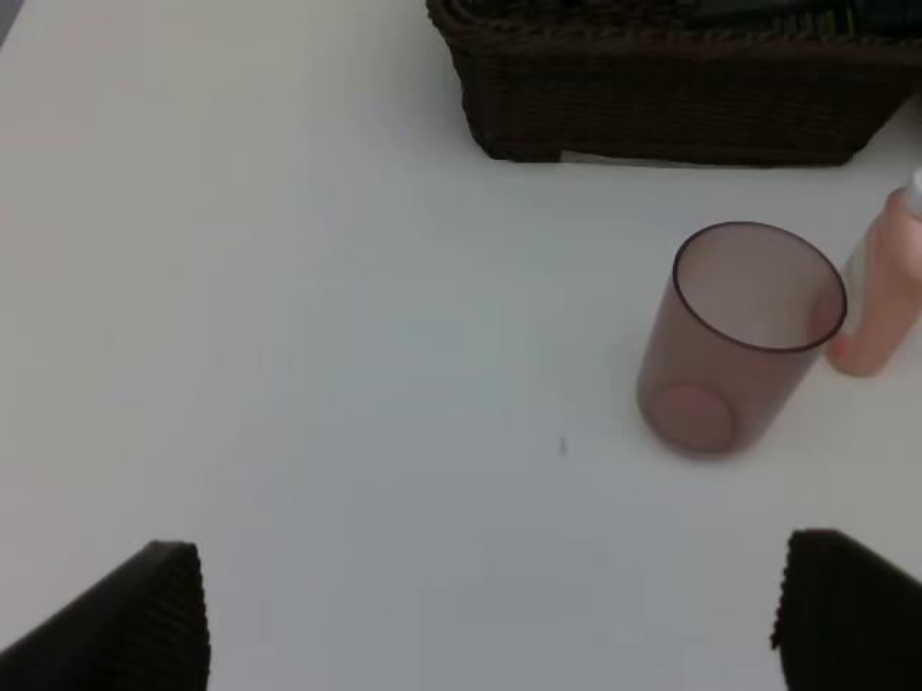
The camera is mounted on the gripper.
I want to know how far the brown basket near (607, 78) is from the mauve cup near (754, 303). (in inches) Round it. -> 6 inches
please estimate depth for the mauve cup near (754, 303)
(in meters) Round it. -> 0.41 meters
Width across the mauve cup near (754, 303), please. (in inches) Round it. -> 3 inches
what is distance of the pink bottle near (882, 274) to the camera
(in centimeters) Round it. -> 43 centimeters
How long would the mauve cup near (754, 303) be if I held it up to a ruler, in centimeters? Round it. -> 11 centimeters
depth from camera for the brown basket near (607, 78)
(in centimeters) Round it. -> 49 centimeters
